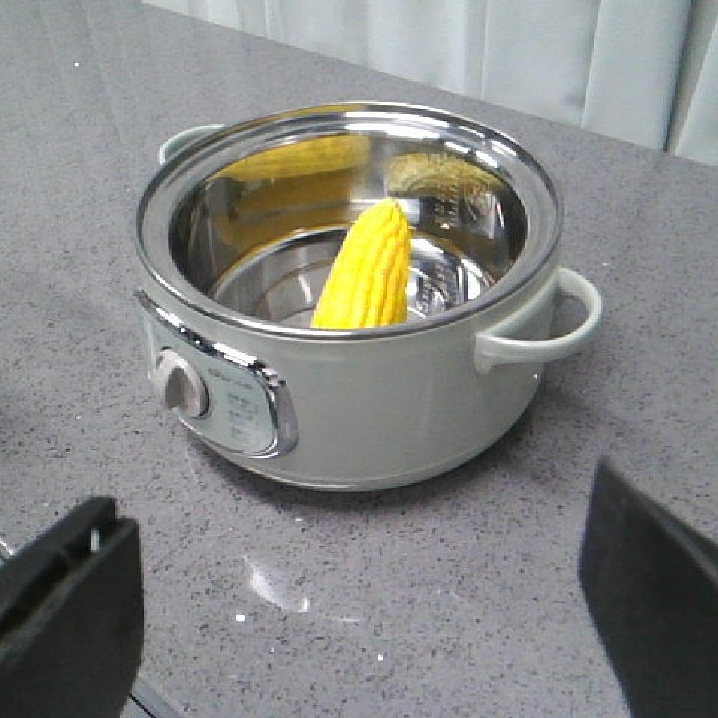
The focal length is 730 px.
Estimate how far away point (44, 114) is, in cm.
82.3
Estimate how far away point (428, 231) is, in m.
0.505
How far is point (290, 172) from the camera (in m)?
0.499
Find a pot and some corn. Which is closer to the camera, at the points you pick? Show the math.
Pot: pixel (249, 208), depth ≈ 49.2 cm
Corn: pixel (365, 290), depth ≈ 41.9 cm
Depths: 41.9 < 49.2
Closer: corn
